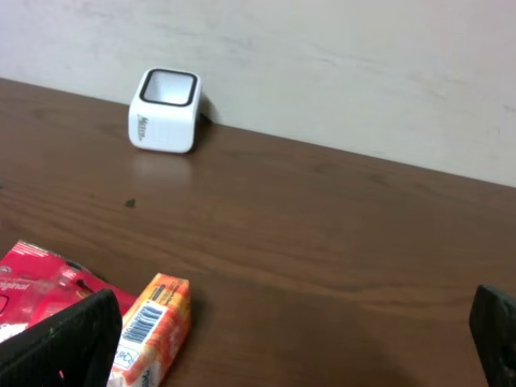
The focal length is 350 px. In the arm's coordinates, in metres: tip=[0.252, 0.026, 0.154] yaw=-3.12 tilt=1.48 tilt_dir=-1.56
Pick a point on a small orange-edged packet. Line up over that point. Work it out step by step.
Small orange-edged packet: at (158, 315)
Going straight down, the gripper lands: below the image
Offset right in the image ~ -0.066 m
Offset up in the image ~ 0.082 m
Image right, in the arm's axes = (cos(yaw), sin(yaw)) = (cos(-3.12), sin(-3.12)) = (-1.000, -0.022)
Image up, in the arm's axes = (-sin(yaw), cos(yaw)) = (0.022, -1.000)
Move = offset right * image right + offset up * image up = -0.066 * (-1.000, -0.022) + 0.082 * (0.022, -1.000) = (0.068, -0.081) m
Target = tip + move = (0.252, 0.026) + (0.068, -0.081) = (0.320, -0.055) m
Length of the move = sqrt(0.068**2 + (-0.081)**2) = 0.106 m
Lined up before moving (within 0.02 m)? 0.106 >= 0.02, so no
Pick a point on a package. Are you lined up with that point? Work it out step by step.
Package: at (39, 283)
Going straight down, the gripper lands: below the image
Offset right in the image ~ -0.155 m
Offset up in the image ~ 0.105 m
Image right, in the arm's axes = (cos(yaw), sin(yaw)) = (cos(-3.12), sin(-3.12)) = (-1.000, -0.022)
Image up, in the arm's axes = (-sin(yaw), cos(yaw)) = (0.022, -1.000)
Move = offset right * image right + offset up * image up = -0.155 * (-1.000, -0.022) + 0.105 * (0.022, -1.000) = (0.157, -0.102) m
Target = tip + move = (0.252, 0.026) + (0.157, -0.102) = (0.409, -0.076) m
Length of the move = sqrt(0.157**2 + (-0.102)**2) = 0.187 m
Lined up (within 0.02 m)? 0.187 >= 0.02, so no
